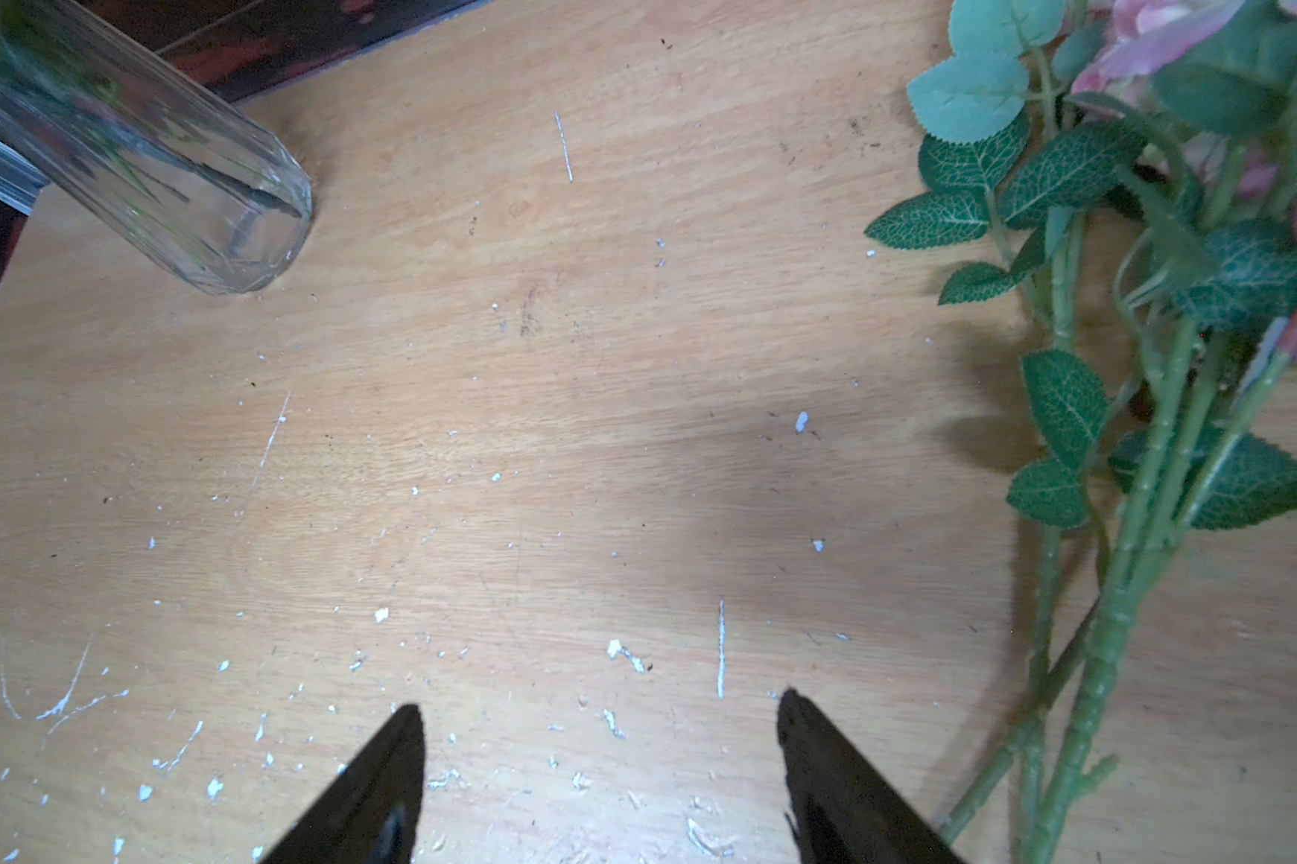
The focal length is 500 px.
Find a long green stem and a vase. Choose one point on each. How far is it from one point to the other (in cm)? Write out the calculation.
Long green stem: pixel (1120, 600), depth: about 13.4 cm
Vase: pixel (197, 184), depth: about 29.7 cm
Gap across the image: about 41.9 cm
Depth gap = 29.7 - 13.4 = 16.3 cm
Distance = sqrt(gap across the image^2 + depth gap^2) = sqrt(41.9^2 + 16.3^2) = 45.0 cm
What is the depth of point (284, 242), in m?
0.340
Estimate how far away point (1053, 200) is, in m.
0.177
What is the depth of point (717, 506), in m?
0.202
